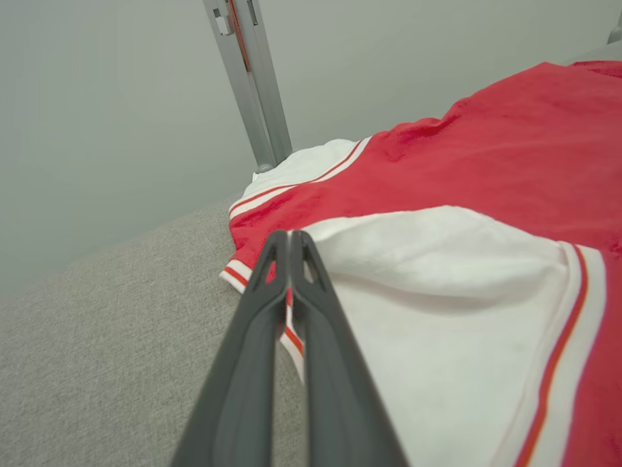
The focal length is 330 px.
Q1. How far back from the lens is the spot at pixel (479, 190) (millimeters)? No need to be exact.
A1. 228 mm

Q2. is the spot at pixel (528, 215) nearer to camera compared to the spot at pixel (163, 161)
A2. yes

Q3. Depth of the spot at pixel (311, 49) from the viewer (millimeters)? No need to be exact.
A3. 550 mm

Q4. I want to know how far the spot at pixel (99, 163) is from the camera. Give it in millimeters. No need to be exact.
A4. 492 mm

